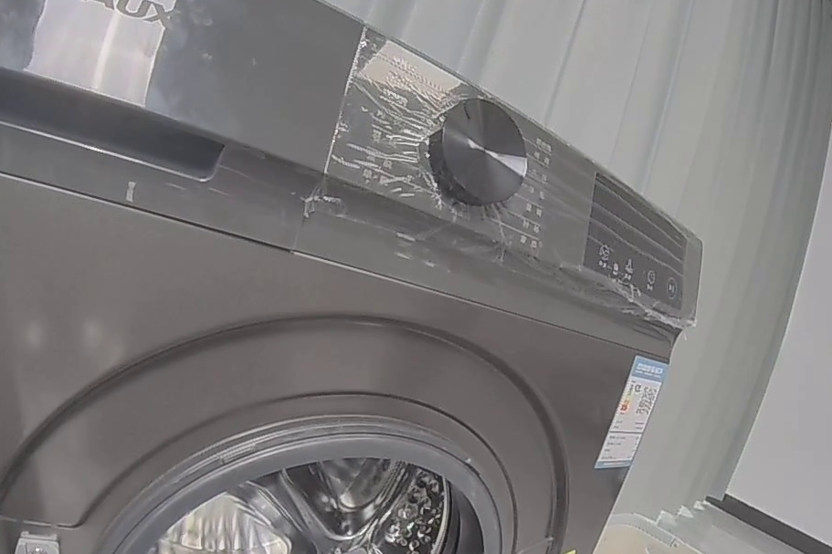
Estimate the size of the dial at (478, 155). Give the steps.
Actual span ≈ 6.0 cm
Edge pixels: (462, 100), (492, 204)
Span in the image = √((492 - 462)² + (204 - 100)²) = 108 px
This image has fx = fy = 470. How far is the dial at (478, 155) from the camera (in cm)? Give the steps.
Depth = focal length · actual span / span in the image = 470 · 6.0 / 108 = 26.1 cm
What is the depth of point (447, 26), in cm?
79.0
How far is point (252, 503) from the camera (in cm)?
55.6
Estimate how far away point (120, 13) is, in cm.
14.8
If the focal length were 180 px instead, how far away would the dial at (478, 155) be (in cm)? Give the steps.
Depth = focal length · actual span / span in the image = 180 · 6.0 / 108 = 10.0 cm
